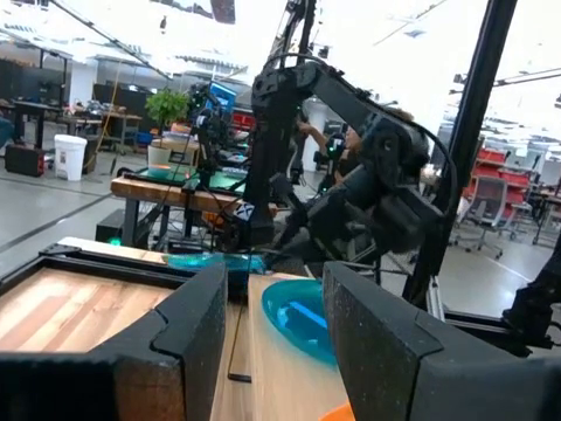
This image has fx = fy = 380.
Query: Is the separation between the spot at pixel (507,139) and the camera under 2.9 meters? True or false?
Result: False.
Query: Is the separation between the spot at pixel (192,69) and the camera under 8 meters? True or false?
Result: True.
Query: Is the separation between the spot at pixel (274,76) and the camera under 0.5 meters? True or false?
Result: False.
Query: Is the separation between the spot at pixel (311,324) and the camera under 0.9 meters? True or false?
Result: True.
Query: Is the separation between the spot at pixel (62,75) and the camera under 3 meters? True or false?
Result: False.
Query: Is the separation between the spot at pixel (387,318) and the camera under 0.15 meters? True or false?
Result: True.
